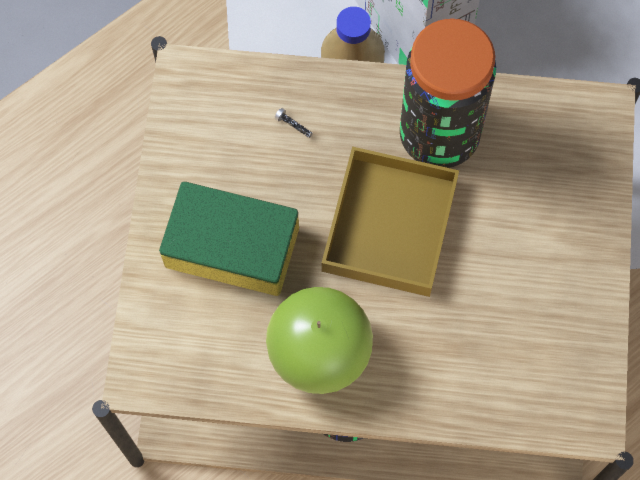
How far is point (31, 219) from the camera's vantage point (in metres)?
1.351

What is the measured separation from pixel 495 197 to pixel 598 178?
86 millimetres

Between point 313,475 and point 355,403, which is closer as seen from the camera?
point 355,403

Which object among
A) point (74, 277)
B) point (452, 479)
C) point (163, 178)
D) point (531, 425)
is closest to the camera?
point (531, 425)

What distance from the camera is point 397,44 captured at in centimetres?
137.0

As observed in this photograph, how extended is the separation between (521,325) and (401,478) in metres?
0.231

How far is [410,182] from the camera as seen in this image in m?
1.132

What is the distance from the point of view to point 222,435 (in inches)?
49.80

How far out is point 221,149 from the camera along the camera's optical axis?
3.761 feet

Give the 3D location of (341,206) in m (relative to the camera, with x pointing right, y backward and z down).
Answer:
(0.017, -1.120, -0.027)

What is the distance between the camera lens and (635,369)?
1.295 m

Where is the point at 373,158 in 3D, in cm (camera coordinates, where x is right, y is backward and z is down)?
(4.3, -112.8, -6.6)

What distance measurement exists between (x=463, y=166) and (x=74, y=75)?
463 mm

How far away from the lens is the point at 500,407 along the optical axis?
3.513ft

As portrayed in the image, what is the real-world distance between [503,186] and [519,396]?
0.573 ft

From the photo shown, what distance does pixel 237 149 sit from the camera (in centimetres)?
114.6

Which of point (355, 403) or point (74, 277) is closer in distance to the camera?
point (355, 403)
